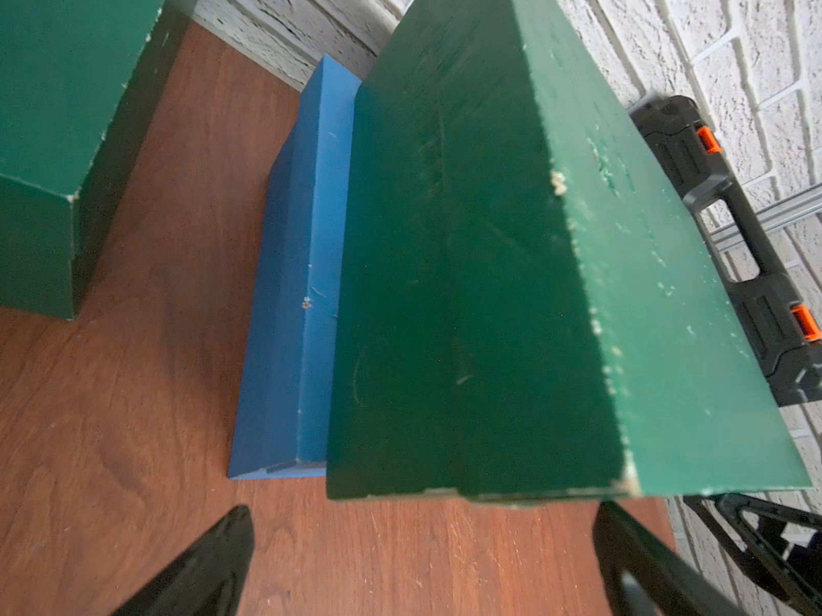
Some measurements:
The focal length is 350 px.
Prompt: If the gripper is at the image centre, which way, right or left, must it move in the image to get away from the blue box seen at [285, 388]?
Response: right

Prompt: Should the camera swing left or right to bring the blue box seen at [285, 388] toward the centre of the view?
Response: left

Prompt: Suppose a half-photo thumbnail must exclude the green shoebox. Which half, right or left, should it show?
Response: right

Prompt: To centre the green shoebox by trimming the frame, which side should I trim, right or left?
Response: right

